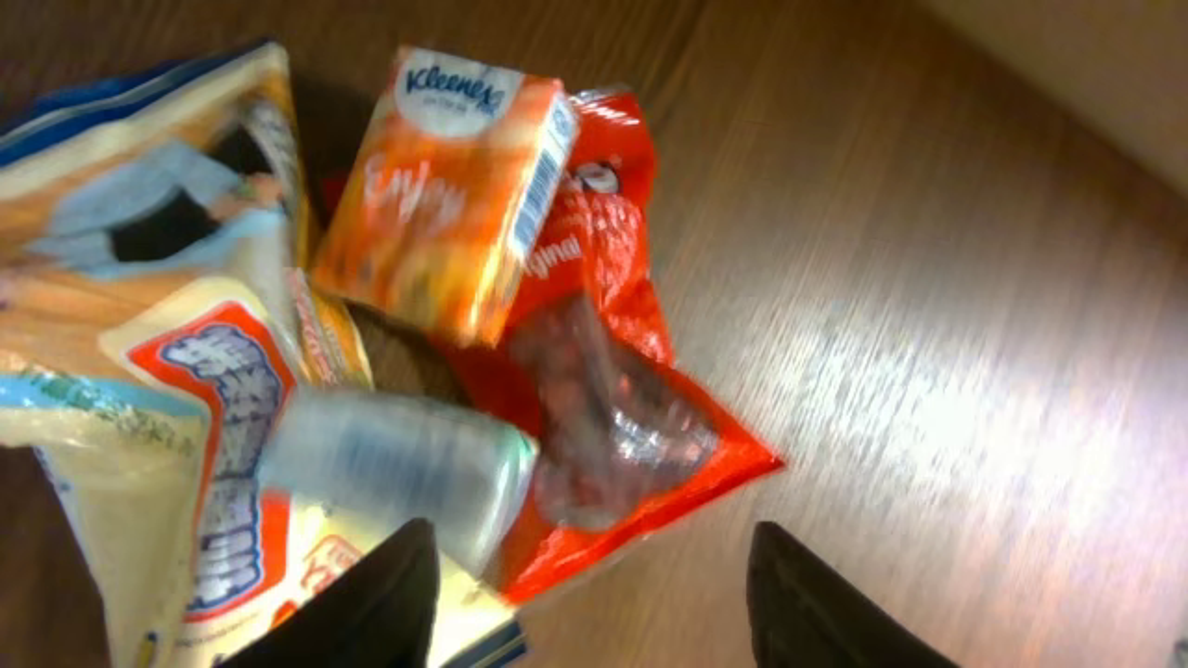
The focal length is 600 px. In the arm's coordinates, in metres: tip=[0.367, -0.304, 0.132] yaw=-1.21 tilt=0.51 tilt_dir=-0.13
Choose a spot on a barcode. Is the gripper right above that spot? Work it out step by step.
Barcode: at (533, 210)
Where the gripper would land: (520, 460)
Error right in the picture ≈ 0.005 m
Error up in the picture ≈ 0.072 m
Picture right, in the arm's axes = (cos(yaw), sin(yaw)) = (cos(-1.21), sin(-1.21)) = (0.353, -0.936)
Picture up, in the arm's axes = (-sin(yaw), cos(yaw)) = (0.936, 0.353)
Move = error right × picture right + error up × picture up = 0.005 × (0.353, -0.936) + 0.072 × (0.936, 0.353) = (0.069, 0.021) m
Target = tip + move = (0.367, -0.304) + (0.069, 0.021) = (0.436, -0.283) m
Distance to move = √(0.069² + 0.021²) = 0.072 m
Lined up (within 0.02 m)? 0.072 ≥ 0.02, so no
